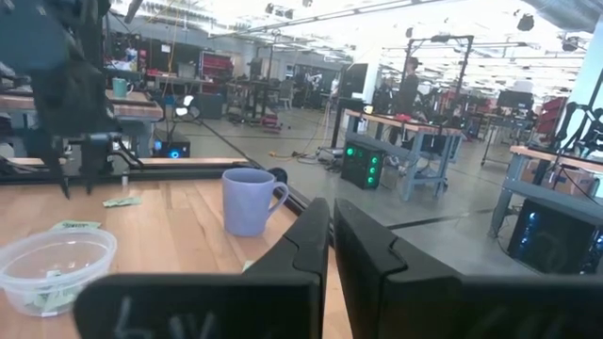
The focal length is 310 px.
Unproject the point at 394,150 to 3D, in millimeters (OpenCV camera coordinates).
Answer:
(1051, -220, 3478)

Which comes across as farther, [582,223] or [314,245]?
[582,223]

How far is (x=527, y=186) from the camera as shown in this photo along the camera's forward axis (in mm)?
2775

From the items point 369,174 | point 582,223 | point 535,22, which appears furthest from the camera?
point 535,22

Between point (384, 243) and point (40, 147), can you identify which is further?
point (40, 147)

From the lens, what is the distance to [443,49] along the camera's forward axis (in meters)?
4.620

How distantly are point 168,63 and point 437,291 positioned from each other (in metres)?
5.390

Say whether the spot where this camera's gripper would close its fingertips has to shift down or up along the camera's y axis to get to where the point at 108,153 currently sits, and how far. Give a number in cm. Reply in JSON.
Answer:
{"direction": "up", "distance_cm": 5.5}

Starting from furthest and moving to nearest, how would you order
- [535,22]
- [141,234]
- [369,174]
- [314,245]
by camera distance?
[535,22] > [369,174] > [141,234] > [314,245]

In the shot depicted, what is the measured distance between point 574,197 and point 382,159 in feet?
5.563

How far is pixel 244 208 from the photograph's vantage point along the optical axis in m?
0.502

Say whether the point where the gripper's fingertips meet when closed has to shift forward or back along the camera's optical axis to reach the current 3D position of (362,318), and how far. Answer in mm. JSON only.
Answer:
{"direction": "back", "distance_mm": 33}

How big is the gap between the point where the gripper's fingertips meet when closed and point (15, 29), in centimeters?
38.2

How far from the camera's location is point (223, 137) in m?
4.545

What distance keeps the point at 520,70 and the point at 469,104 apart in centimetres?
85.6

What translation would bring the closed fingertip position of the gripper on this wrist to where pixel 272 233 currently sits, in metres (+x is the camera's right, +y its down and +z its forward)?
(-0.062, 0.094, 0.432)

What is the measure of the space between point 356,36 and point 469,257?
408.7 centimetres

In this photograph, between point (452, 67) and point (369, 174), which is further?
point (452, 67)

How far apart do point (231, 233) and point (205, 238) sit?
45mm

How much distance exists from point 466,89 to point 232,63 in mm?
3893

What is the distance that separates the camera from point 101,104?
389 millimetres

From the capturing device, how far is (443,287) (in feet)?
0.138

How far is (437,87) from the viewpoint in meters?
4.120

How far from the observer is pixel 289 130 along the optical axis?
525.4 cm

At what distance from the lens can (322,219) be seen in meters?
0.088

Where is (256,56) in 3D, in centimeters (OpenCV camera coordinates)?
(-79.4, -198.9, 540.5)

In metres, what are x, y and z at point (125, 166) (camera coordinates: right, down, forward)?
(-0.418, -0.008, 0.724)
